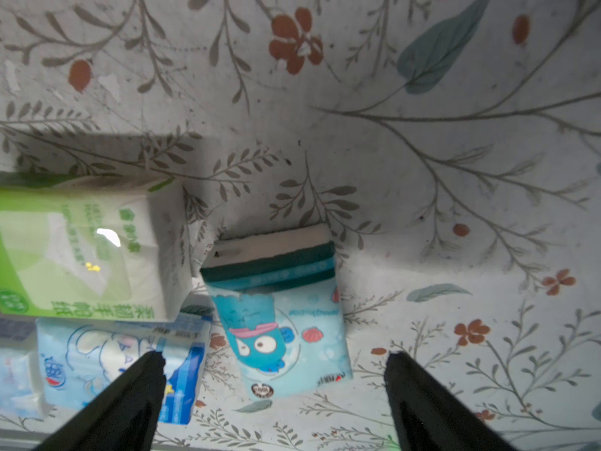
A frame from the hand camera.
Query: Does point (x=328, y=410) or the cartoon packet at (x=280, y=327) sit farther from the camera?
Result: Point (x=328, y=410) is more distant.
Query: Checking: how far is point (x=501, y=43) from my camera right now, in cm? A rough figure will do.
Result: The depth is 10 cm.
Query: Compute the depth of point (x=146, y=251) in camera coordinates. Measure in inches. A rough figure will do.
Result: 3 in from the camera.
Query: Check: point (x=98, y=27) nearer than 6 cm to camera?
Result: no
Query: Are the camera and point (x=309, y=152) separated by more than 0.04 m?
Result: yes
